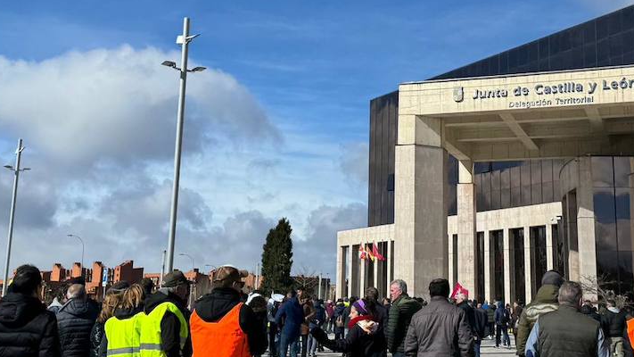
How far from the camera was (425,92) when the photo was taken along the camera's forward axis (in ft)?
108

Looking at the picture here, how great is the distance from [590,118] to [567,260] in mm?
8962

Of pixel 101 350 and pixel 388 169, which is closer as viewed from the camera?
pixel 101 350

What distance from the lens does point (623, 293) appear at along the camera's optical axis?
3354cm

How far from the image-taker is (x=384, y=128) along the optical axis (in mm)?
70000

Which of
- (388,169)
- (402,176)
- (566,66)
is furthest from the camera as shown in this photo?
(388,169)

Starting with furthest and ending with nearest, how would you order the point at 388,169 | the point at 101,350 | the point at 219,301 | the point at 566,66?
the point at 388,169
the point at 566,66
the point at 101,350
the point at 219,301

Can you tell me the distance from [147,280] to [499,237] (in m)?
53.9

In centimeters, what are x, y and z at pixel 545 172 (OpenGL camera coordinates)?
(1618, 41, -5599)

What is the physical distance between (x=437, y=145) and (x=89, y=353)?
26055 mm

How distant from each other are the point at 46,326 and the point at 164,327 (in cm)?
108

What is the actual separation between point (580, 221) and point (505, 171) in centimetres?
2454

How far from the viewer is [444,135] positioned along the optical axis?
35.0 metres

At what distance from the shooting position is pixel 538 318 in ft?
23.6

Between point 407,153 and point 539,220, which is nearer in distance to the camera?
point 407,153

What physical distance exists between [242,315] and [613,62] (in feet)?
155

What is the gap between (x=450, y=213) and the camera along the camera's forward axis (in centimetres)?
6492

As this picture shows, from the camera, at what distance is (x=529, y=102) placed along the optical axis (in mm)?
31467

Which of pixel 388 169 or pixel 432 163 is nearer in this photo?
pixel 432 163

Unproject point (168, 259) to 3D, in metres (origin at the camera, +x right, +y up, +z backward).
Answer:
(-3.66, -1.99, -20.47)

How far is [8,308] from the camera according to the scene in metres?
6.02

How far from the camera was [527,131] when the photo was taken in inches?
1472

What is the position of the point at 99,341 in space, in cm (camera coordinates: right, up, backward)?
(-215, -161, -827)
